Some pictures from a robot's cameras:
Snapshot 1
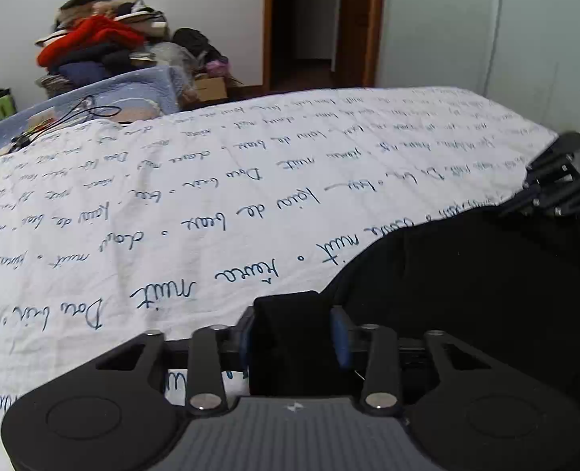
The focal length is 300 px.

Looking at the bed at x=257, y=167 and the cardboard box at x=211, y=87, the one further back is the cardboard box.
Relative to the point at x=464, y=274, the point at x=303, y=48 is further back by 335.5 centimetres.
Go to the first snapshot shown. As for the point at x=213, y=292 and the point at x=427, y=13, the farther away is the point at x=427, y=13.
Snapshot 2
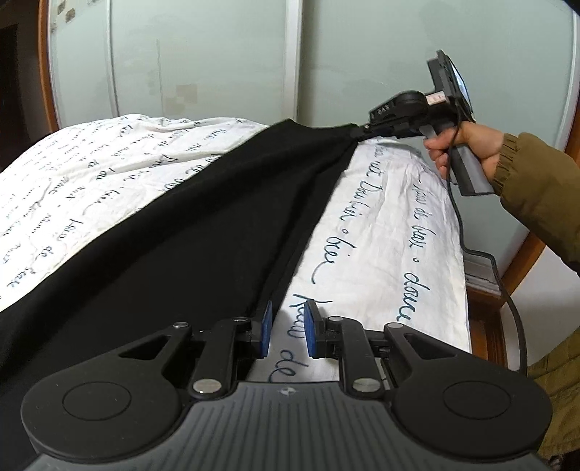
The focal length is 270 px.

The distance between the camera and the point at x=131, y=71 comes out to 70.9 centimetres.
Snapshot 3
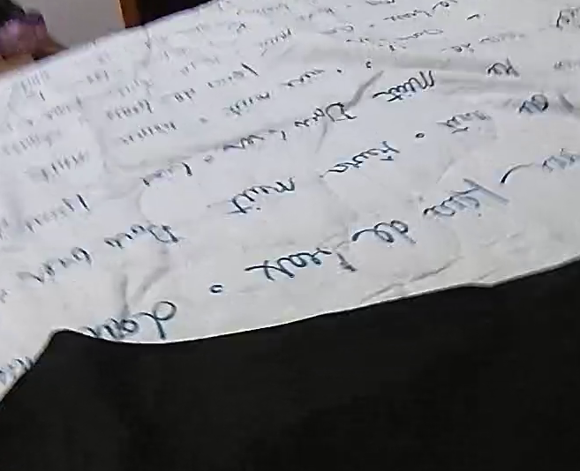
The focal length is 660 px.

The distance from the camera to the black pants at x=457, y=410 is 18.0 centimetres.
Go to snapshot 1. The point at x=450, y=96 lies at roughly 59.6 centimetres from the camera.
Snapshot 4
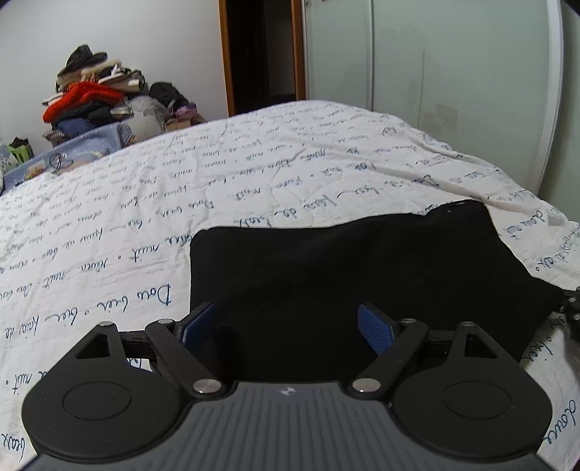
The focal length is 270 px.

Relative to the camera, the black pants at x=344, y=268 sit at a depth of 20.7 centimetres.
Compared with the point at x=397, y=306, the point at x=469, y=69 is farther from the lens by 33.4 centimetres.
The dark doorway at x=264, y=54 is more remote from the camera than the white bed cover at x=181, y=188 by 301.3 centimetres.
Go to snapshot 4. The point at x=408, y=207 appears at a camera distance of 30.3 centimetres.
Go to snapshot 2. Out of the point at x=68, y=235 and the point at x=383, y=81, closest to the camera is the point at x=68, y=235.
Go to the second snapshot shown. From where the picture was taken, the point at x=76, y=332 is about 13.8 centimetres away.
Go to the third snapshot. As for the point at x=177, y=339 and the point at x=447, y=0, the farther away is the point at x=447, y=0.
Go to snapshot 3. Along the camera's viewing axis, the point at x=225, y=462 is 17.7 centimetres out.
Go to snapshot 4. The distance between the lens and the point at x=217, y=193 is 35.2 centimetres.
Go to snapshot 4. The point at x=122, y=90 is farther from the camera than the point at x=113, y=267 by 147.8 centimetres.
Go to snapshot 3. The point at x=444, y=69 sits 42.9 centimetres from the camera.
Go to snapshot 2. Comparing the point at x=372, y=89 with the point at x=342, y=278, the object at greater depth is the point at x=372, y=89.
